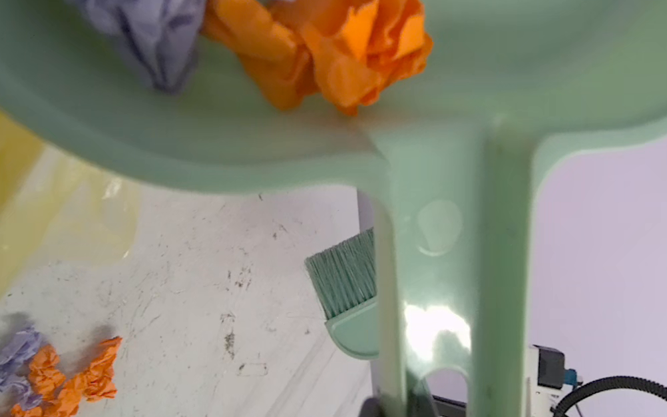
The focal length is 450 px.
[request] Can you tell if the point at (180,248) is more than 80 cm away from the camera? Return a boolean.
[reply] False
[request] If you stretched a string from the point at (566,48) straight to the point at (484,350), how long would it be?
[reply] About 6.7 cm
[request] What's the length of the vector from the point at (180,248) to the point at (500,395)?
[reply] About 44.6 cm
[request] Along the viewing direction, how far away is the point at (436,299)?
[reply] About 8.6 cm
